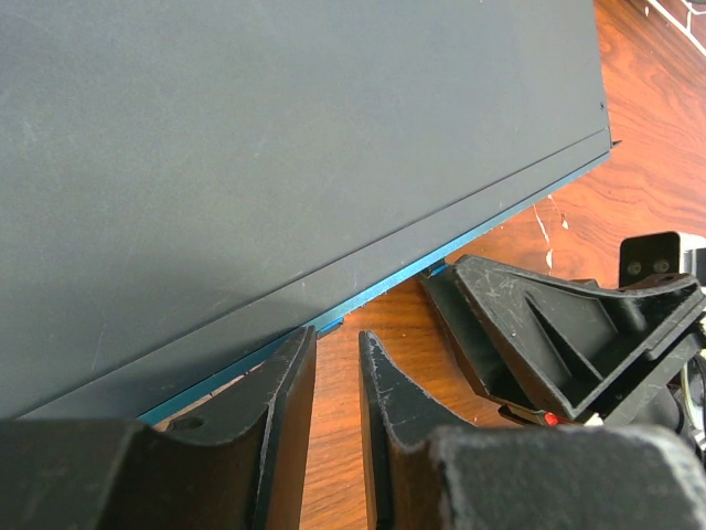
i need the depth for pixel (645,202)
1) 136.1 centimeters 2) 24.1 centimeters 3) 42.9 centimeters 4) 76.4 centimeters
3

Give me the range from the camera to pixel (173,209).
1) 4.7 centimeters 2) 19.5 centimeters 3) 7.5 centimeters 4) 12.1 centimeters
4

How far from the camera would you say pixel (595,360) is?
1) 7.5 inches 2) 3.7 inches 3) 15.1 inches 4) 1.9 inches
1

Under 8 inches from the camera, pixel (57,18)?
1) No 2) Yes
2

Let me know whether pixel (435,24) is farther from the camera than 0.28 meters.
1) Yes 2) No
2

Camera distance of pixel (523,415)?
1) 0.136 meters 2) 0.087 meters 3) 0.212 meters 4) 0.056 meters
3

